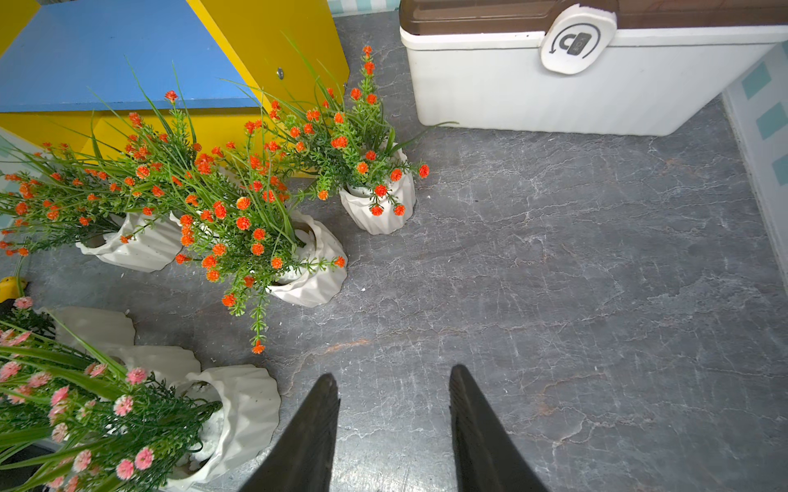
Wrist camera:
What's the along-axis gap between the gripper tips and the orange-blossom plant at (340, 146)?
0.157 m

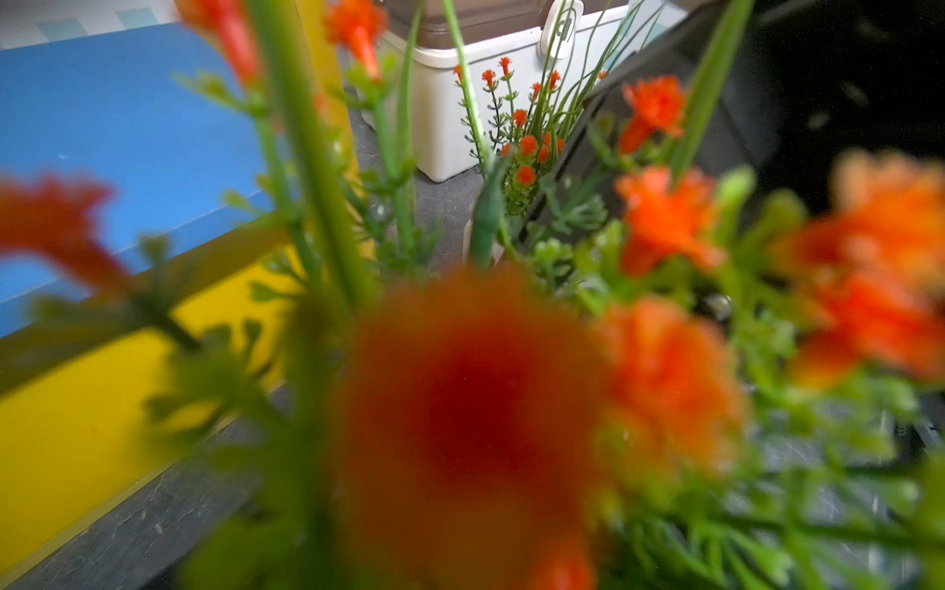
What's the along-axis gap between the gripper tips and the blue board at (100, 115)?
0.122 m

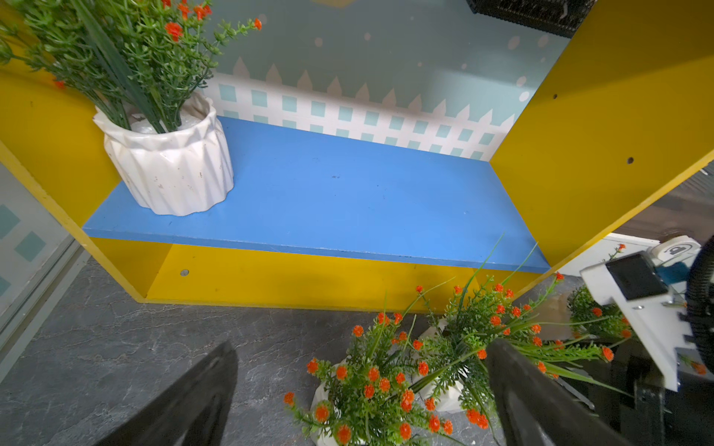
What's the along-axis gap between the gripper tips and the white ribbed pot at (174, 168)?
0.138 m

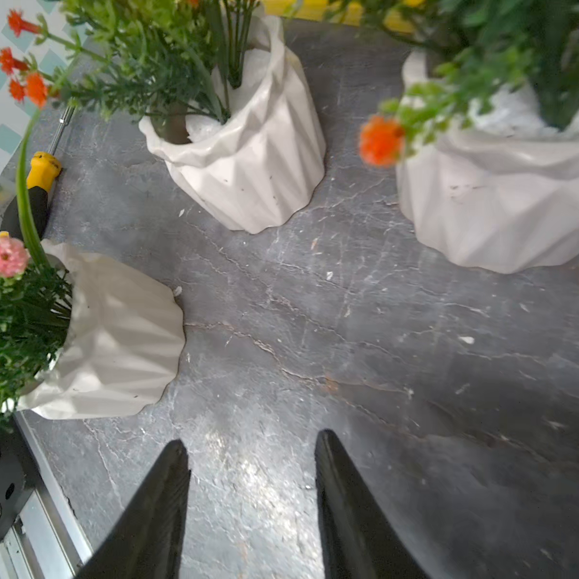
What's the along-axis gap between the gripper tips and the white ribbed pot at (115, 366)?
0.069 m

